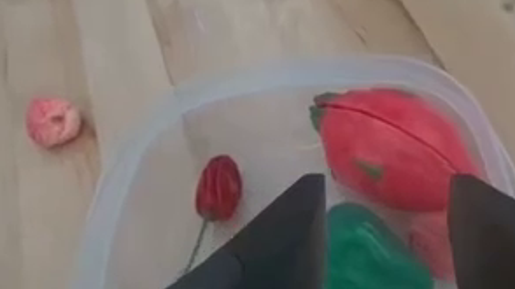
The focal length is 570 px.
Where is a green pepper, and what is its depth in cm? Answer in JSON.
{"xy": [372, 275], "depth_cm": 19.7}
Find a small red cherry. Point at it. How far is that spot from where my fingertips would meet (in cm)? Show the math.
Where the fingertips would meet: pixel (396, 191), depth ≈ 10.9 cm
Small red cherry: pixel (216, 188), depth ≈ 25.2 cm
Ahead = object depth - fingertip depth = 25.2 - 10.9 = 14.3 cm
Right of the fingertips ≈ -6.6 cm
Down from the fingertips ≈ 2.3 cm
Straight-line distance = √(ahead² + right² + down²) = √(14.3² + (-6.6)² + 2.3²) = 15.9 cm
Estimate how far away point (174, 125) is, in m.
0.299
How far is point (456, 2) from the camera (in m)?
0.317
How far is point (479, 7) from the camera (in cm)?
31.2
